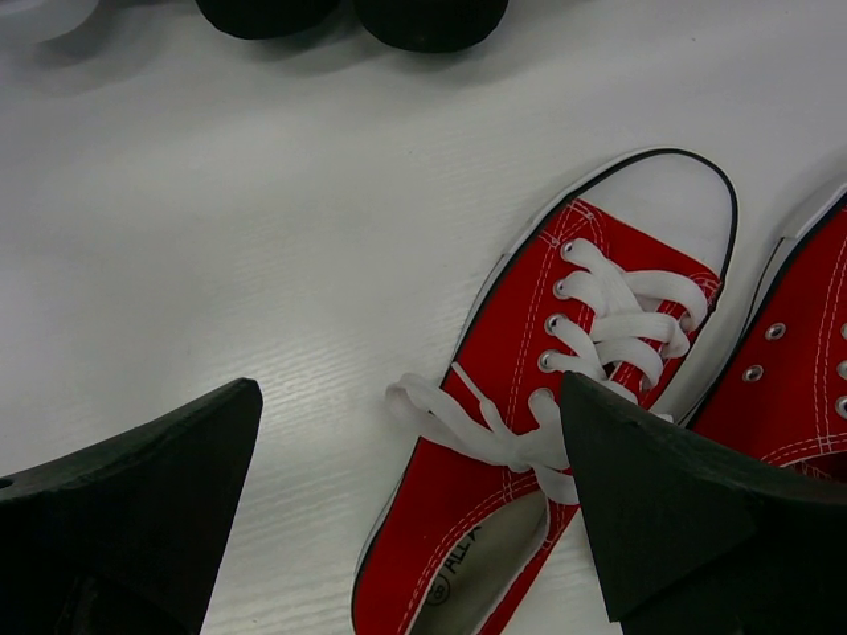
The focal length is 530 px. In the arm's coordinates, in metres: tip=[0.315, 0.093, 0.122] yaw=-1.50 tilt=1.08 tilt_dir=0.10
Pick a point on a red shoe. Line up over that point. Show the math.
Red shoe: pixel (481, 508)
Spot straight below the gripper: (419, 398)
Offset right in the picture ≈ 0.021 m
Offset up in the picture ≈ -0.039 m
Picture right, in the arm's axes = (cos(yaw), sin(yaw)) = (cos(-1.50), sin(-1.50)) = (0.071, -0.997)
Picture up, in the arm's axes = (-sin(yaw), cos(yaw)) = (0.997, 0.071)
Move = offset right * picture right + offset up * picture up = 0.021 * (0.071, -0.997) + (-0.039) * (0.997, 0.071) = (-0.037, -0.024) m
Target = tip + move = (0.315, 0.093) + (-0.037, -0.024) = (0.278, 0.069) m
Length of the move = sqrt((-0.037)^2 + (-0.024)^2) = 0.044 m
Lined up before moving (within 0.02 m)? 0.044 >= 0.02, so no
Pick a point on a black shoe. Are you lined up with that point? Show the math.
Black shoe: pixel (413, 25)
Spot straight below the gripper: (419, 398)
Offset right in the picture ≈ -0.001 m
Offset up in the picture ≈ 0.156 m
Picture right, in the arm's axes = (cos(yaw), sin(yaw)) = (cos(-1.50), sin(-1.50)) = (0.071, -0.997)
Picture up, in the arm's axes = (-sin(yaw), cos(yaw)) = (0.997, 0.071)
Move = offset right * picture right + offset up * picture up = -0.001 * (0.071, -0.997) + 0.156 * (0.997, 0.071) = (0.155, 0.012) m
Target = tip + move = (0.315, 0.093) + (0.155, 0.012) = (0.470, 0.105) m
Length of the move = sqrt(0.155^2 + 0.012^2) = 0.155 m
Lined up (within 0.02 m)? 0.155 >= 0.02, so no
